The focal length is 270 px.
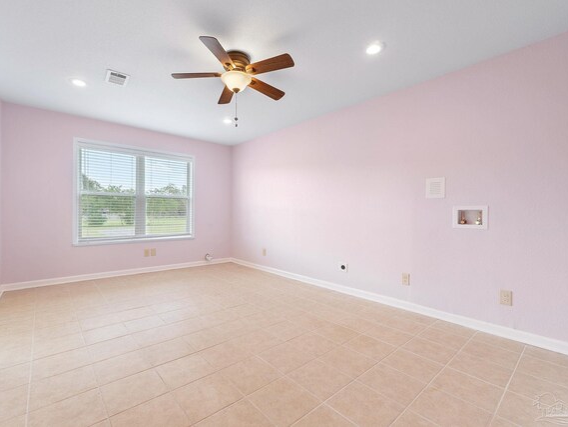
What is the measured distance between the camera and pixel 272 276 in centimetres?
457

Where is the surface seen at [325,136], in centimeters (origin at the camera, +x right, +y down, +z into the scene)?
(61, -113, 402)

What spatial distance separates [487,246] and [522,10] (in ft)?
6.09

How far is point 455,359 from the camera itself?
2115mm

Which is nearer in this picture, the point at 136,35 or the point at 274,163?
the point at 136,35

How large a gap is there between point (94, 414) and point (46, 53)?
2.95 m

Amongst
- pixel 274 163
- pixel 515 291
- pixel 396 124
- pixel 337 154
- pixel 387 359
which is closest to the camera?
pixel 387 359

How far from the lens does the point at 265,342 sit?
7.42 feet

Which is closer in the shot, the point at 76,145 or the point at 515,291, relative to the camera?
the point at 515,291

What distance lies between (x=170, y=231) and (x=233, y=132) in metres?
2.19

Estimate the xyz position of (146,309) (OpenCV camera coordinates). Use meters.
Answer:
(-1.54, 1.07, 2.91)

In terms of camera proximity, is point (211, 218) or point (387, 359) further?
point (211, 218)

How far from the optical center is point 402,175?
320cm

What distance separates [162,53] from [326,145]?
241 centimetres

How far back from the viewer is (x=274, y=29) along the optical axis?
2.10 m

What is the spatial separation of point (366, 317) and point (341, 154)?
213cm

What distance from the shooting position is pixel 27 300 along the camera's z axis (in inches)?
121

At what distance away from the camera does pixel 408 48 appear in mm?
2399

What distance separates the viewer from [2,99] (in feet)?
10.8

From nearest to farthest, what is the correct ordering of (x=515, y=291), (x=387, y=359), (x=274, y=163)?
(x=387, y=359) → (x=515, y=291) → (x=274, y=163)

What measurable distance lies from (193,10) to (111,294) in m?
3.31

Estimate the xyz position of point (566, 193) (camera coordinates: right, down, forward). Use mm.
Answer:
(2222, -158, 2258)

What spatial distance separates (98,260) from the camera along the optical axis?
163 inches
